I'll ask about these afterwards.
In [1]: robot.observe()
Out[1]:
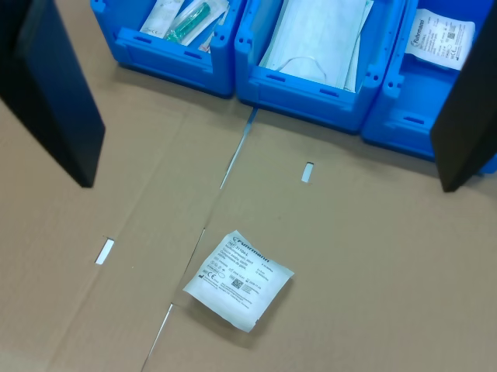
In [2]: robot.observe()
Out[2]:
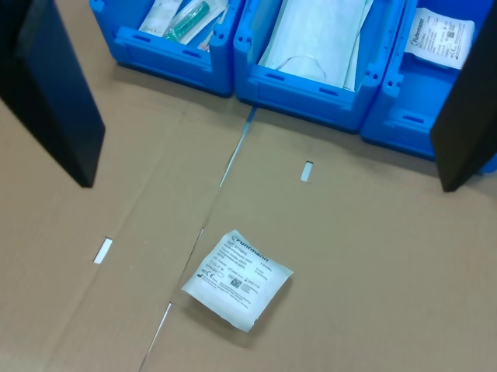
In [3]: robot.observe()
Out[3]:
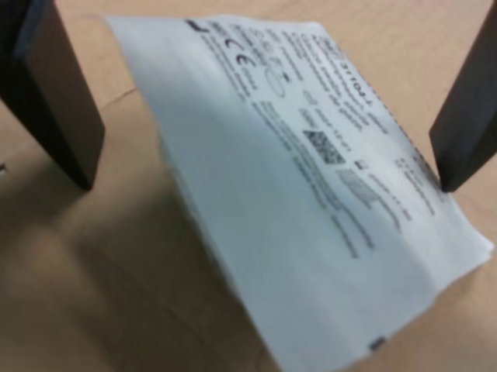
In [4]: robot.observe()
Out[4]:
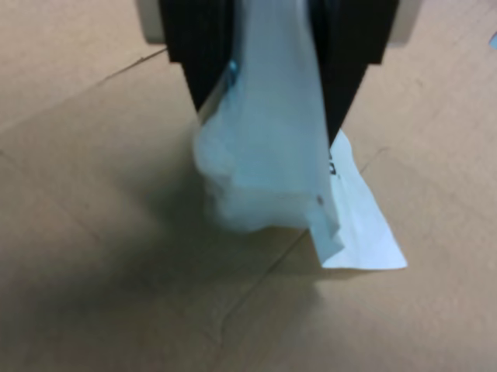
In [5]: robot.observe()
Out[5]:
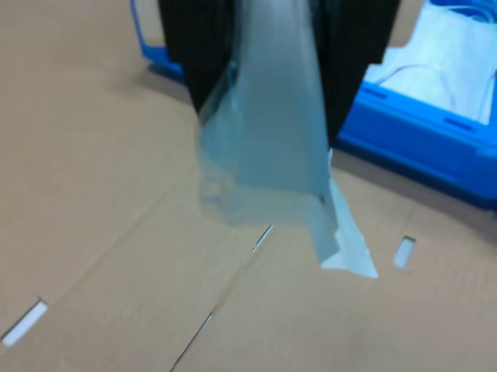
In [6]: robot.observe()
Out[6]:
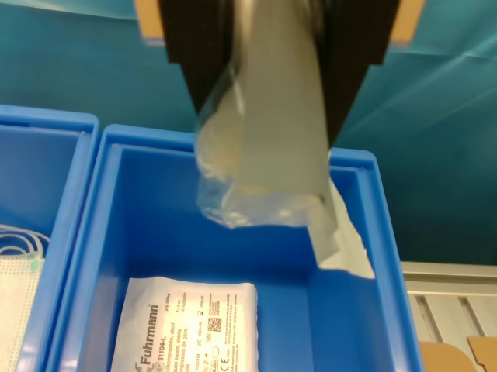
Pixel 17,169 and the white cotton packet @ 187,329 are 13.8 centimeters apart.
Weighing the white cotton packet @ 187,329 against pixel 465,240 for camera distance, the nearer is the white cotton packet @ 187,329.
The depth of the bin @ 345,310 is 26.8 centimeters.
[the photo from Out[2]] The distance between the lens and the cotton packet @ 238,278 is 42.6 centimeters.
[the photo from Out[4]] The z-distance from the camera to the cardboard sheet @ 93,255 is 10.7 centimeters.
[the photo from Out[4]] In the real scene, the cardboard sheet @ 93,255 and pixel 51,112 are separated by 4.6 centimeters, point to point.
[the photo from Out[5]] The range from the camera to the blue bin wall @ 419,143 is 32.8 centimeters.
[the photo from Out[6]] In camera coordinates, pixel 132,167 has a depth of 26.4 centimeters.
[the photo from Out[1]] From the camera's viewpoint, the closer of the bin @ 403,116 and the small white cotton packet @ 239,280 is the small white cotton packet.
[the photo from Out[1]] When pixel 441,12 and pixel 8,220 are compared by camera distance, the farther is pixel 441,12.
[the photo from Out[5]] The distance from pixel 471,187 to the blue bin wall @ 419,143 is 4.8 centimeters.
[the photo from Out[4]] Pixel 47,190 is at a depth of 11.5 centimeters.
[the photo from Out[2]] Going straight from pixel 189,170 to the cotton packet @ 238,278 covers 14.4 centimeters.
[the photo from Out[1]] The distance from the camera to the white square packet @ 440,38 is 57.3 centimeters.
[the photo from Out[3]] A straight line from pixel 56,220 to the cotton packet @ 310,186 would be 5.7 centimeters long.
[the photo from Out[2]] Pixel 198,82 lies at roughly 55.6 centimeters from the camera.
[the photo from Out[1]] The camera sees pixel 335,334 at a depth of 43.8 centimeters.
